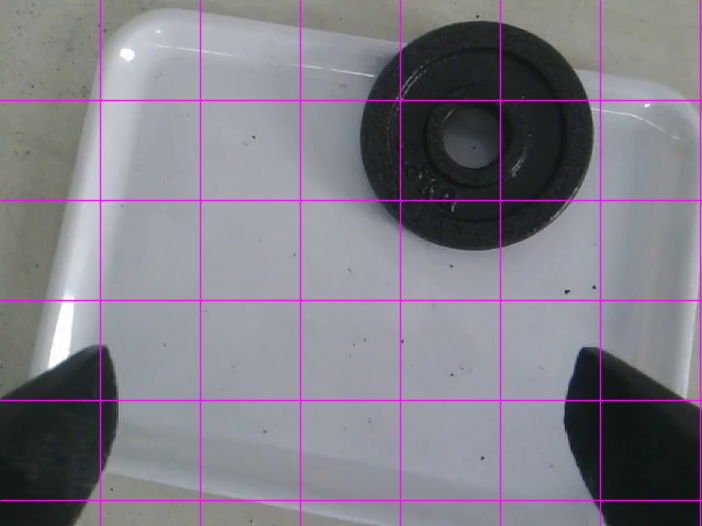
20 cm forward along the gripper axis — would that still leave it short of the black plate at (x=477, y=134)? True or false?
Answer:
false
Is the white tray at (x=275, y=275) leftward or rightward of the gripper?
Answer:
left
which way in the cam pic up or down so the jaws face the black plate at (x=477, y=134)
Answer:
up
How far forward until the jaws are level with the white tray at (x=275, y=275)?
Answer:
10.9 cm
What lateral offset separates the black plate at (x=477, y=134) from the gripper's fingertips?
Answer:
right: 5.4 cm
